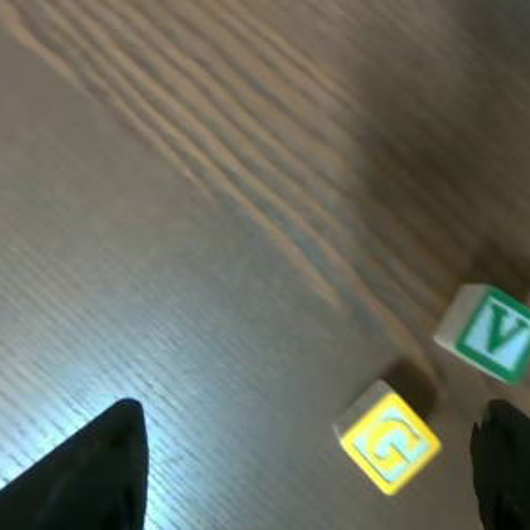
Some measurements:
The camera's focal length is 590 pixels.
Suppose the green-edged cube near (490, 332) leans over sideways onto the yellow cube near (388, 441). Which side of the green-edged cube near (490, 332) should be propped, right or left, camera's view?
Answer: left
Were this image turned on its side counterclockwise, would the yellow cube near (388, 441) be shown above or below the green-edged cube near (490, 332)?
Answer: below
